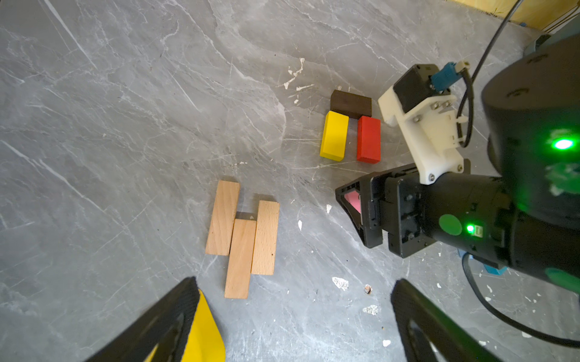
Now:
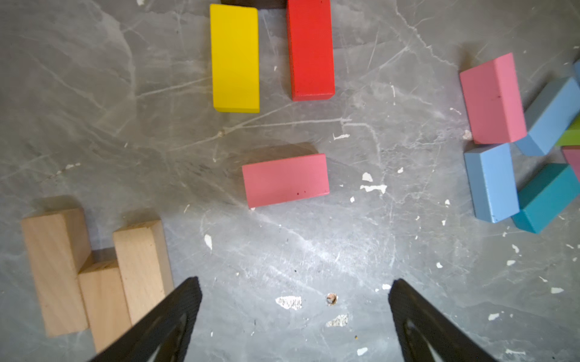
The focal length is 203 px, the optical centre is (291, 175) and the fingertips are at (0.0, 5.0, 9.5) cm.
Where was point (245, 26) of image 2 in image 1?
[343, 122]
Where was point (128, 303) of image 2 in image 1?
[255, 245]
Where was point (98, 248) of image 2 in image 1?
[240, 210]
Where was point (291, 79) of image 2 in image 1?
[358, 149]
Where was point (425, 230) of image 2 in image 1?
[428, 256]
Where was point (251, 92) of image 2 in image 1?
[341, 149]
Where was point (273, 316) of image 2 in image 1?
[329, 291]
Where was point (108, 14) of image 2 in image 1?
[280, 103]
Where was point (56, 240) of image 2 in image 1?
[231, 196]
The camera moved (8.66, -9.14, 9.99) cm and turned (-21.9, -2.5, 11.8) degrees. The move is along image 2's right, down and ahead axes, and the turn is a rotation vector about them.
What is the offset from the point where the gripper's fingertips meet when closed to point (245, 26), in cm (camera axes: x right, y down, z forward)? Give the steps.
Match in image 1: (343, 122)
Lens distortion: small
With the camera's turn undone = (343, 122) rotated by (21.9, 2.5, -11.8) degrees = (341, 10)
Parallax in x = 341 - 245 = 96 px
Pixels from centre = 341 - 291 = 50 px
Depth = (focal length · move right - pixels from centre · move ahead) / parallax = (203 · 8.66 - 50 · 9.99) / 96 = (1757.98 - 499.5) / 96 = 1258.48 / 96 = 13.1 cm
Right of the camera ≈ -3.0 cm
Down from the camera ≈ -9.0 cm
Offset = (right, down, depth) - fingertips = (-3.0, -9.0, 13.1) - (0.0, 5.0, 9.5) = (-3.0, -14.0, 3.6) cm
Would closing now pinch that exact spot? no
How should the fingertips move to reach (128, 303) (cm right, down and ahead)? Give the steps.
Match in image 1: (255, 245)
Lens distortion: small
With the camera's turn undone = (255, 245) rotated by (21.9, 2.5, -11.8) degrees = (272, 170)
Parallax in x = 272 - 128 = 144 px
Pixels from centre = 272 - 291 = -19 px
Depth = (focal length · move right - pixels from centre · move ahead) / parallax = (203 · 8.66 - (-19) · 9.99) / 144 = (1757.98 - (-189.81)) / 144 = 1947.79 / 144 = 13.5 cm
Right of the camera ≈ -10.9 cm
Down from the camera ≈ 8.0 cm
Offset = (right, down, depth) - fingertips = (-10.9, 8.0, 13.5) - (0.0, 5.0, 9.5) = (-10.9, 3.0, 4.0) cm
Would closing now pinch that exact spot? no
